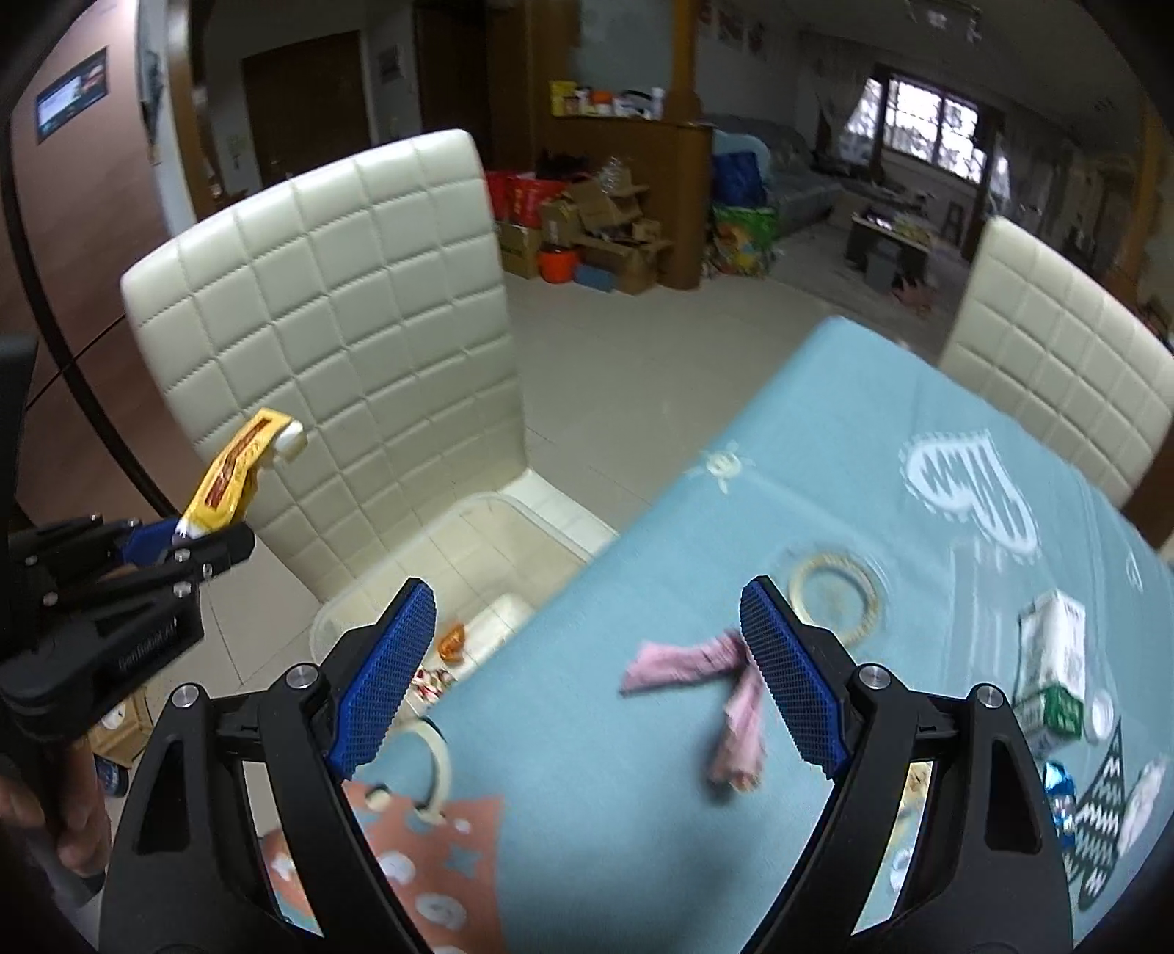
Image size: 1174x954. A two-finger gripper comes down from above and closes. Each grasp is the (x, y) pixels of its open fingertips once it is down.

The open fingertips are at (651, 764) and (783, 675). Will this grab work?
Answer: Yes

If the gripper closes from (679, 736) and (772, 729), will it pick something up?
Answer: Yes

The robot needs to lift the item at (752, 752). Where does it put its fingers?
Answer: [[685, 740], [767, 740]]

